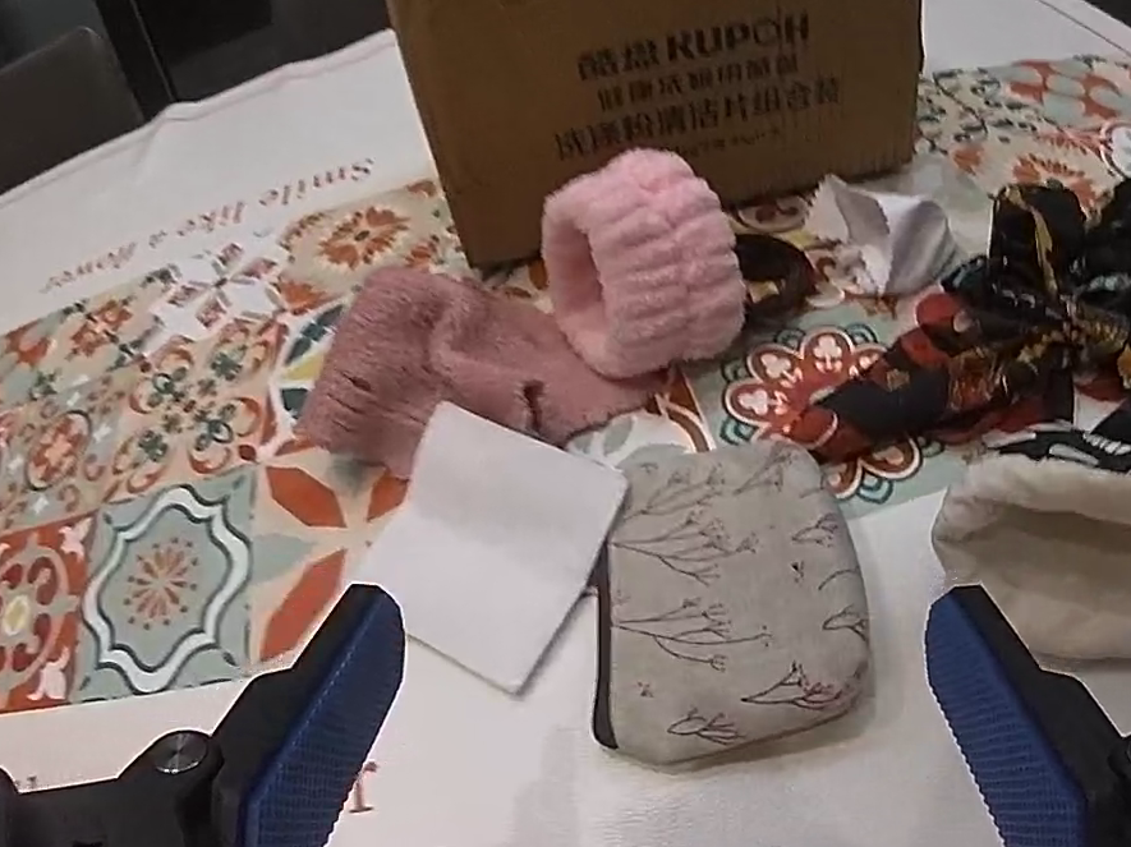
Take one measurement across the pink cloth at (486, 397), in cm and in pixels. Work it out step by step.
True size ≈ 9.9 cm
Endpoints: (333, 339), (578, 432)
Size in pixels = sqrt((578 - 333)^2 + (432 - 339)^2) = 262 px
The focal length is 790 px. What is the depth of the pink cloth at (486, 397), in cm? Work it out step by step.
Depth = focal length * true size / size in pixels = 790 * 9.9 / 262 = 29.9 cm
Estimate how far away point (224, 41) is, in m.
2.86
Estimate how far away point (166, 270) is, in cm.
42.0
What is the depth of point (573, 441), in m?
0.29
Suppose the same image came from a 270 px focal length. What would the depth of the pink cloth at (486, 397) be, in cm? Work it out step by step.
Depth = focal length * true size / size in pixels = 270 * 9.9 / 262 = 10.2 cm
